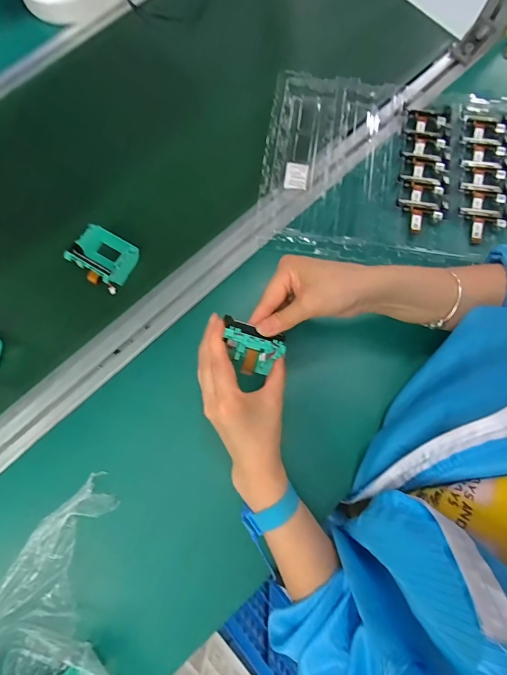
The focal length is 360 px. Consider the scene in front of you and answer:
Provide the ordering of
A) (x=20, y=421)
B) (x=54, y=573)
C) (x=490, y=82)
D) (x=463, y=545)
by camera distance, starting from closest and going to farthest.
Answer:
(x=463, y=545) → (x=54, y=573) → (x=20, y=421) → (x=490, y=82)

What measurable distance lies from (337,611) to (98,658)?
26.4 cm

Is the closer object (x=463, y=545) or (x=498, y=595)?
(x=498, y=595)

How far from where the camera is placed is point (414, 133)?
509mm

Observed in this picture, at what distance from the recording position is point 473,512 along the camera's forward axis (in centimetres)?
23.2

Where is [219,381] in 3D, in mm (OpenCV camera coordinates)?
(-31, 40, 326)

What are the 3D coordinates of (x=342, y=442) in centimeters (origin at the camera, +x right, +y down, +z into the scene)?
(11.0, 12.9, 43.9)

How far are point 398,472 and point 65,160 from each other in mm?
663

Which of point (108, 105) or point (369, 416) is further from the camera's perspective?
point (108, 105)

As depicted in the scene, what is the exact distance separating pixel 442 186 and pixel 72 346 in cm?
54.9

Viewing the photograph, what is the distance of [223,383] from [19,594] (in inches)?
13.49

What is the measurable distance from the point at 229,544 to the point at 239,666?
0.356 m

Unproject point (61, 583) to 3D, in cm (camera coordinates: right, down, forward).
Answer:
(-21.5, 27.6, 40.4)

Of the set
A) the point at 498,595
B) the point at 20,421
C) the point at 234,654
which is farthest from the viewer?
the point at 234,654

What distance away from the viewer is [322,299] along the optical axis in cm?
33.2

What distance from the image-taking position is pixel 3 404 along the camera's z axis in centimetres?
45.8

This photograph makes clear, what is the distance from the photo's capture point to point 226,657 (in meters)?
0.673

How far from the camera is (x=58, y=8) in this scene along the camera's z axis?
1.818ft

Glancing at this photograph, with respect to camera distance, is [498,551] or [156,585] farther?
[156,585]

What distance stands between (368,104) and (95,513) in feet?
2.188

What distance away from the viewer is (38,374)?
1.520ft

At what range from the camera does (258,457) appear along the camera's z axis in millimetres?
340

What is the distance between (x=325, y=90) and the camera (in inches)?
20.49
